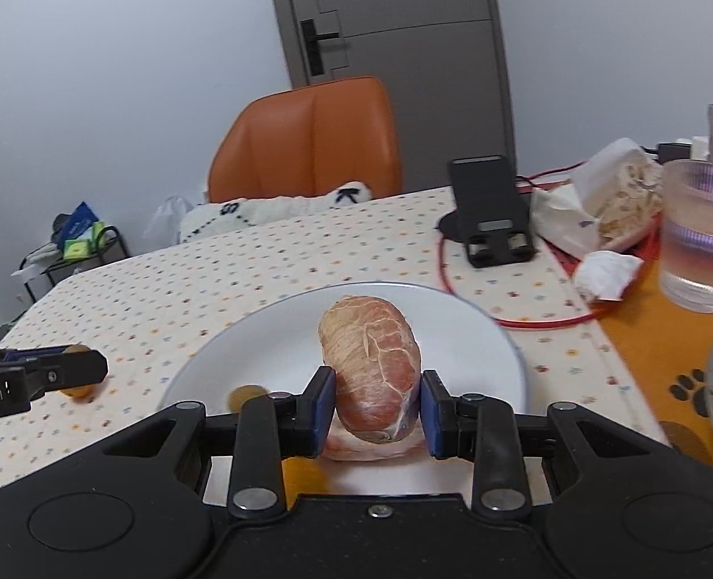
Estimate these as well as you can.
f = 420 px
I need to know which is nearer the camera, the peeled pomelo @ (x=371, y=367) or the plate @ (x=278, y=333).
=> The peeled pomelo, it seems.
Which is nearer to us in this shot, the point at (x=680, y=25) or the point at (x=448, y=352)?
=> Looks like the point at (x=448, y=352).
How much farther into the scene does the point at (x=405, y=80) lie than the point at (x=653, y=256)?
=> The point at (x=405, y=80) is 1.250 m farther back.
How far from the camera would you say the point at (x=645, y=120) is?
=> Its depth is about 0.748 m.
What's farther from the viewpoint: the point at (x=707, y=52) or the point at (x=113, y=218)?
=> It would be the point at (x=113, y=218).
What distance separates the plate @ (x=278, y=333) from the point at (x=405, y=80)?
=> ~1.562 m
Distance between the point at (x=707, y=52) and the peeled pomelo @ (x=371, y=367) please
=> ~0.839 m
